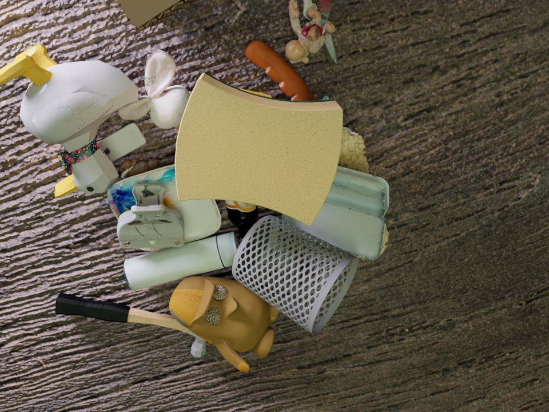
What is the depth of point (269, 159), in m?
0.80
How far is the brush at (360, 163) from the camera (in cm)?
99.4
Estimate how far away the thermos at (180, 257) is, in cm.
103.7
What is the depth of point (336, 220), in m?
0.92
